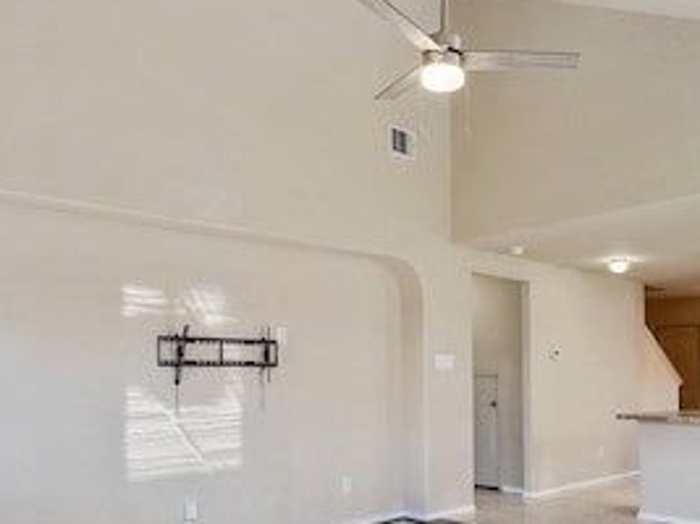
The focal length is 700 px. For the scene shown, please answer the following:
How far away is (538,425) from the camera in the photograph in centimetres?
683

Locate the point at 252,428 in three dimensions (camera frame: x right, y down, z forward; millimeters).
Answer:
(-682, 1243, 5187)

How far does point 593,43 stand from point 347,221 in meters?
2.22

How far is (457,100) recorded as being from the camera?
649cm

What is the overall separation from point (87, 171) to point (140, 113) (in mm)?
512

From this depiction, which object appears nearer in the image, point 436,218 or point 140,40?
point 140,40

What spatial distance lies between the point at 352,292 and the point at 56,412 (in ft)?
7.95

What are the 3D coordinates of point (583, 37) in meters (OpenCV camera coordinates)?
(1.74, -1.61, 5.25)

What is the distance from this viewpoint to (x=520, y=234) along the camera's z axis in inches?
230

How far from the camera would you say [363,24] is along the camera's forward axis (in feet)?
19.8

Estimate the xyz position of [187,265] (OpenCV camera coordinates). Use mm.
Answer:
(-1056, 67, 5043)

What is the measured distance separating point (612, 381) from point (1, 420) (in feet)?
20.1

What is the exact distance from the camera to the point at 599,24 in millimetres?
5116

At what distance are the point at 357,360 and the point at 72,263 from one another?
228 centimetres

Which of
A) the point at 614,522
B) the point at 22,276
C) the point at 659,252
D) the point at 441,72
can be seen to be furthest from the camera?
the point at 659,252

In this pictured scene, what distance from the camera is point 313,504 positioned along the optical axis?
5412 millimetres

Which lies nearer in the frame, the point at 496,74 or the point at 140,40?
the point at 140,40

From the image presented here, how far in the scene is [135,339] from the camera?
475cm

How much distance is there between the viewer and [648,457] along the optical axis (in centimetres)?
540

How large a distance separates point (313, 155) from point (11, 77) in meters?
1.94

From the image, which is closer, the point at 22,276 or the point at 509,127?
the point at 22,276

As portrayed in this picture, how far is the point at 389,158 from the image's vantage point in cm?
598

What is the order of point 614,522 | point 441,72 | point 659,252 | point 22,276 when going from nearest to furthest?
point 441,72
point 22,276
point 614,522
point 659,252
